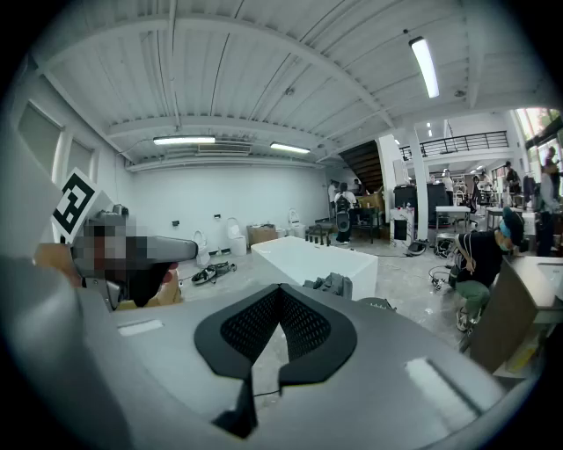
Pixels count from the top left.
Q: Tell me the distance between the camera and the cloth located at x=331, y=286.
A. 4.7 feet
B. 2.3 feet
A: B. 2.3 feet
Q: Report the depth value at the spot at pixel x=229, y=264.
A. 8.6 feet
B. 16.8 feet
C. 4.4 feet
D. 2.3 feet
A: A. 8.6 feet
Q: What's the camera's distance to the spot at pixel x=252, y=199?
A. 8.9 feet
B. 6.2 feet
C. 12.8 feet
A: C. 12.8 feet
